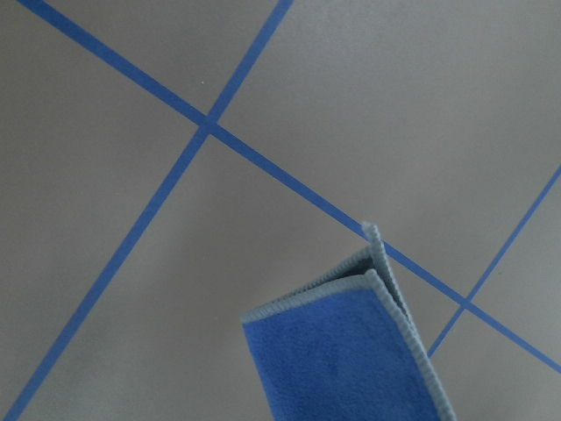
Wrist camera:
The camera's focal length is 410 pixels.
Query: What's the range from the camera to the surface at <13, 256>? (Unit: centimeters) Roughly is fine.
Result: Approximately 31 cm.
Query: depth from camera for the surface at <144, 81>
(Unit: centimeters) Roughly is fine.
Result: Close to 31 cm.
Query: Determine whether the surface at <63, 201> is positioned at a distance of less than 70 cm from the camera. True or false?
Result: True
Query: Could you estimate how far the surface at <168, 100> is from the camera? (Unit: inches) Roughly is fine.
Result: It's roughly 12 in from the lens.
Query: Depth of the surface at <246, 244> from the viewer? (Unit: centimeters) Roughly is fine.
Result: Estimated at 38 cm.
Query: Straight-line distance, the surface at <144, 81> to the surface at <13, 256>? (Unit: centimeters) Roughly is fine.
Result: My estimate is 17 cm.
